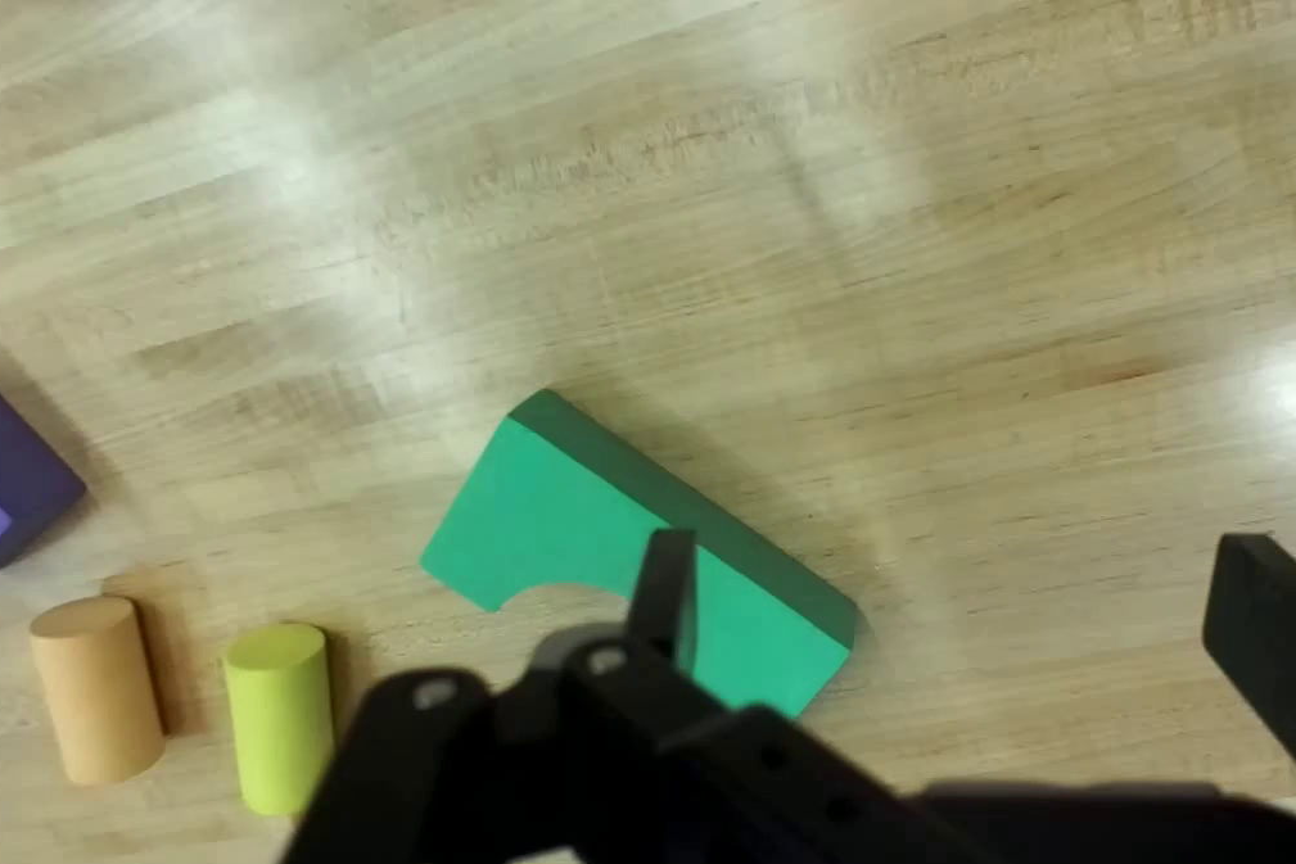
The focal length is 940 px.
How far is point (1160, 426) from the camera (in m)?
0.341
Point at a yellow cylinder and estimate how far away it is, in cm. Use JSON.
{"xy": [283, 719], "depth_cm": 40.1}
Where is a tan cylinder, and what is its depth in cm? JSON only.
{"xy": [98, 701], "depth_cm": 41.5}
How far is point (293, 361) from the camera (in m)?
0.382
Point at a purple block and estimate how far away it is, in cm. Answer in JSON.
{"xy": [13, 462], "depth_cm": 39.8}
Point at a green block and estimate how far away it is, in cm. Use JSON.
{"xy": [577, 514], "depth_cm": 34.5}
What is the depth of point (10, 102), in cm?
36.0
